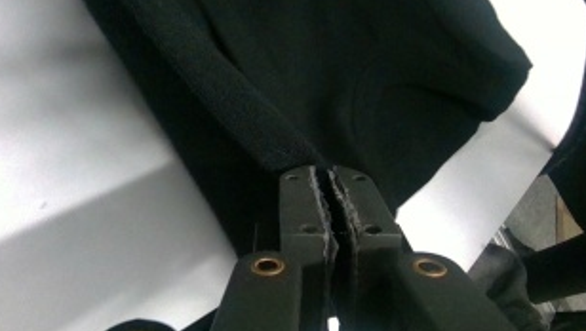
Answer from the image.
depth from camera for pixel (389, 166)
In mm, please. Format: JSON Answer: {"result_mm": 212}
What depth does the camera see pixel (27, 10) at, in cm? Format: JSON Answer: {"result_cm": 13.8}
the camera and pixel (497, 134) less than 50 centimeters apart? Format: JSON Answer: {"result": true}
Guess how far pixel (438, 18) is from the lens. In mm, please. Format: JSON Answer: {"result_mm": 271}
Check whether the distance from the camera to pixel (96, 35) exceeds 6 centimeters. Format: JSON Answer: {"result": true}
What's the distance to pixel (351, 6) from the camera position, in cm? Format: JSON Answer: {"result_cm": 23.2}
